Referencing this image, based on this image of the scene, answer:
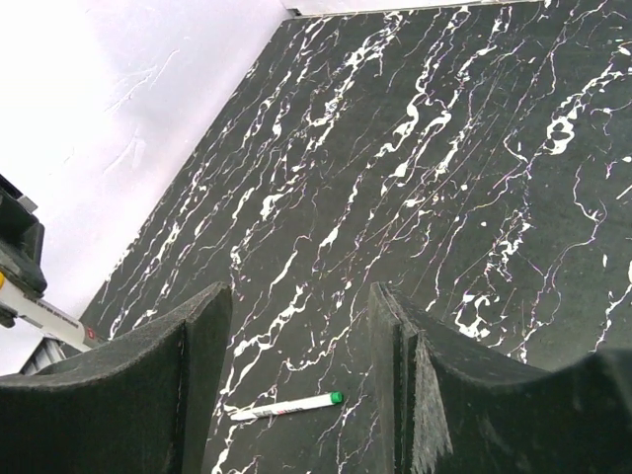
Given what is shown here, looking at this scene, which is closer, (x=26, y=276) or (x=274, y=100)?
(x=26, y=276)

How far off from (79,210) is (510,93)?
645mm

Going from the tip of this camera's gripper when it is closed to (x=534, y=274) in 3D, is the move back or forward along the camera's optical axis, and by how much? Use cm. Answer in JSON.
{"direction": "forward", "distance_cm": 20.0}

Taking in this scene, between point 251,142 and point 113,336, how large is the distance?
0.355 metres

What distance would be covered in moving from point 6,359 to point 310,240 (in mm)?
566

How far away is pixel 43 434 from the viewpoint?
0.163 ft

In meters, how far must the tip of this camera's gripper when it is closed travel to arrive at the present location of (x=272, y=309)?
0.346

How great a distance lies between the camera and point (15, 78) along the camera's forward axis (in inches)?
23.20

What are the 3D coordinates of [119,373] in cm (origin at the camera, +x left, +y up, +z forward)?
(3.2, -2.3, 7.0)

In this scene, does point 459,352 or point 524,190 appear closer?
point 459,352

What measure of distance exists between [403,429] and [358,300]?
341 mm

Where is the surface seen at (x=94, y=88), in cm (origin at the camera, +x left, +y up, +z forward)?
(33.7, 22.6, 65.5)

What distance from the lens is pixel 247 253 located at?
1.817 ft

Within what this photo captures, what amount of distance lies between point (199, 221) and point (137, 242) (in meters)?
0.144

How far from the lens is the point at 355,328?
0.417 m

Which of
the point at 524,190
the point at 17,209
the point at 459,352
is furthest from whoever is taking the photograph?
the point at 524,190

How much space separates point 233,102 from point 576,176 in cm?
57.0

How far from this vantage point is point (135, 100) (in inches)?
27.55

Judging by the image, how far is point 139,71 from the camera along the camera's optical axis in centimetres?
69.2

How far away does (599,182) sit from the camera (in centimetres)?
35.5

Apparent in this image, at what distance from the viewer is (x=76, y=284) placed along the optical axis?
0.720 meters

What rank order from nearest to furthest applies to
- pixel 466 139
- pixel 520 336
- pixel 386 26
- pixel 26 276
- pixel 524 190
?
pixel 26 276, pixel 520 336, pixel 524 190, pixel 466 139, pixel 386 26

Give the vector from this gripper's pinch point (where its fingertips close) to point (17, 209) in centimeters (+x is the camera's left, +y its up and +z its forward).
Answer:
(14.8, 3.3, 7.3)

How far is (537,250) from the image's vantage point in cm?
35.7

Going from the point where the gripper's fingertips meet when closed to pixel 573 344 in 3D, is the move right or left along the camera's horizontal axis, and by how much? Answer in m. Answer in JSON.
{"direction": "right", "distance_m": 0.197}

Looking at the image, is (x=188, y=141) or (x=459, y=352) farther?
(x=188, y=141)

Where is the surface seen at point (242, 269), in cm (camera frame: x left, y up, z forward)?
(9.3, -4.1, 54.4)
